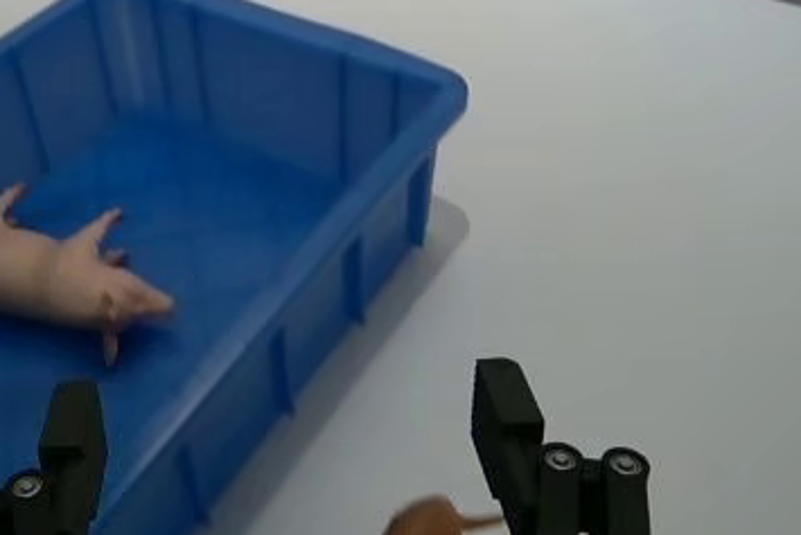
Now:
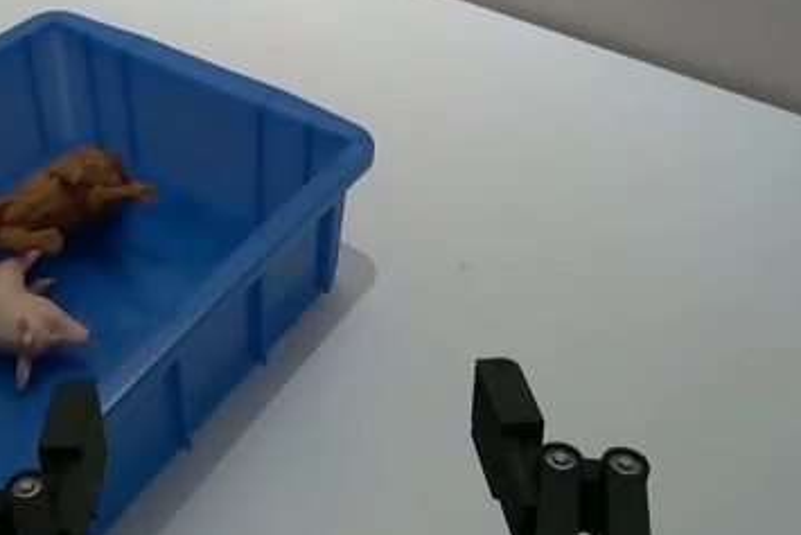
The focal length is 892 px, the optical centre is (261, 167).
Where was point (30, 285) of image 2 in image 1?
[104, 258]
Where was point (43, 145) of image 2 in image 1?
[113, 111]
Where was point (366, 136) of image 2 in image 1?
[459, 81]
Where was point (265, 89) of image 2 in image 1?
[344, 37]
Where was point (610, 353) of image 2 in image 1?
[726, 298]
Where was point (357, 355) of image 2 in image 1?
[457, 311]
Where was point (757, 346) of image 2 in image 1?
out of view
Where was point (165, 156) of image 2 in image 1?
[240, 115]
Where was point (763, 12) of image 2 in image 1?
out of view
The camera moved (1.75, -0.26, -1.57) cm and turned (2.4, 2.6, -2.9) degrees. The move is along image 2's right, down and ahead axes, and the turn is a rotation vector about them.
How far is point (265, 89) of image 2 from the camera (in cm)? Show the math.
Match in image 1: (344, 37)
Lens distortion: small
With the camera's turn undone = (344, 37) rotated by (-2.4, -2.6, 2.9) degrees = (308, 79)
Disparity in x = 308 - 265 = 43 px
Pixels from centre = 308 - 261 = 47 px
Depth = (focal length · move right - pixels from centre · move ahead) / disparity = (892 · 1.75 - 47 · (-1.57)) / 43 = (1561 - (-73.79)) / 43 = 1634.79 / 43 = 38.0 cm
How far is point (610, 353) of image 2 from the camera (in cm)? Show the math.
Match in image 1: (726, 298)
Lens distortion: small
With the camera's turn undone = (726, 298) rotated by (-2.4, -2.6, 2.9) degrees = (671, 355)
Disparity in x = 671 - 610 = 61 px
Pixels from centre = 671 - 261 = 410 px
Depth = (focal length · move right - pixels from centre · move ahead) / disparity = (892 · 1.75 - 410 · (-1.57)) / 61 = (1561 - (-643.7)) / 61 = 2204.7 / 61 = 36.1 cm
